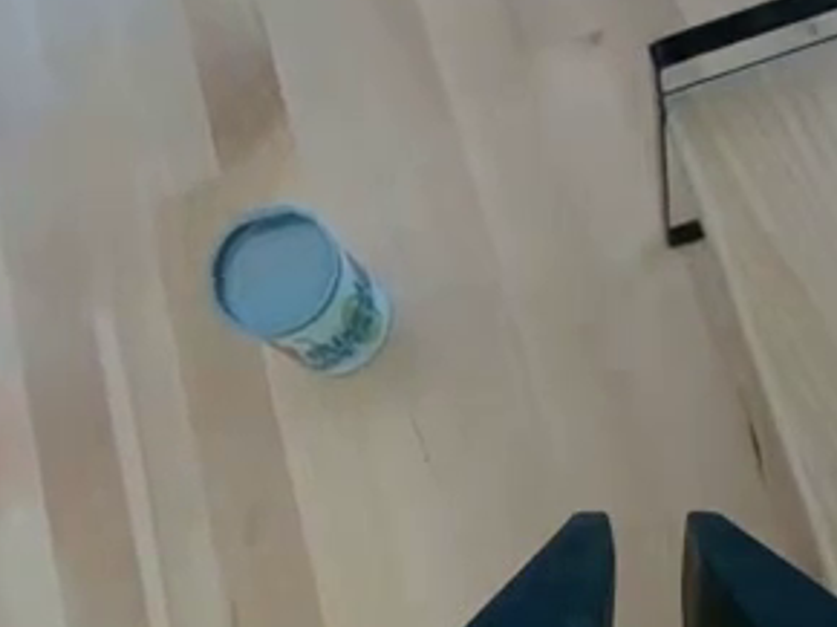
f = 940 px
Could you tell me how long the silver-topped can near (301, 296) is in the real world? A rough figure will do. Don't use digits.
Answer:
ninety-seven millimetres
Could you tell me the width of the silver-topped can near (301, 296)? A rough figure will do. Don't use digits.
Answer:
fifty-seven millimetres
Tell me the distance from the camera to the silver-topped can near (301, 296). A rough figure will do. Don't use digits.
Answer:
four hundred forty-one millimetres
